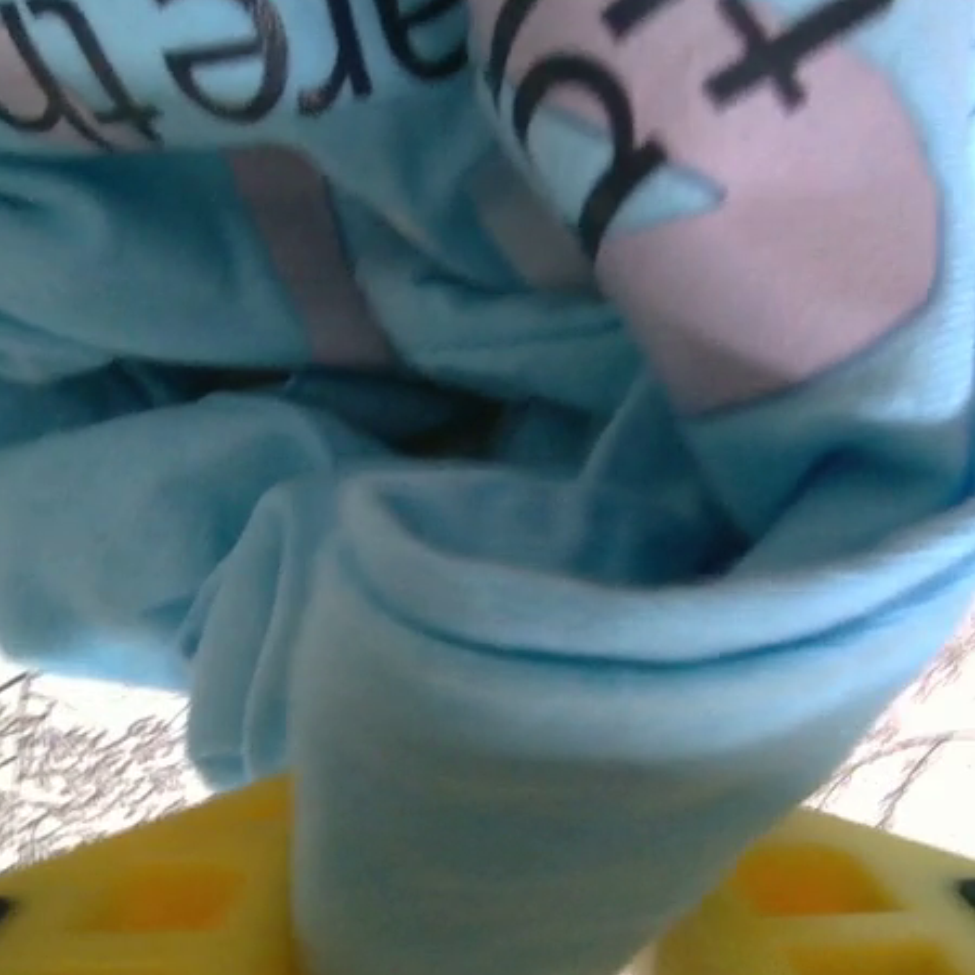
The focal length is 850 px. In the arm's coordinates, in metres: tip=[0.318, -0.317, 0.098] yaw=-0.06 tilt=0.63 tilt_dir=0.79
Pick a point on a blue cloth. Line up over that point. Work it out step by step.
Blue cloth: at (269, 347)
Going straight down, the gripper lands at: (305, 667)
Error right in the picture ≈ -0.014 m
Error up in the picture ≈ 0.056 m
Picture right, in the arm's axes = (cos(yaw), sin(yaw)) = (cos(-0.06), sin(-0.06)) = (0.998, -0.060)
Picture up, in the arm's axes = (-sin(yaw), cos(yaw)) = (0.060, 0.998)
Move = error right × picture right + error up × picture up = -0.014 × (0.998, -0.060) + 0.056 × (0.060, 0.998) = (-0.011, 0.057) m
Goal = tip + move = (0.318, -0.317) + (-0.011, 0.057) = (0.307, -0.260) m
Length of the move = √((-0.011)² + 0.057²) = 0.058 m
Lined up before moving (within 0.02 m)? 0.058 ≥ 0.02, so no
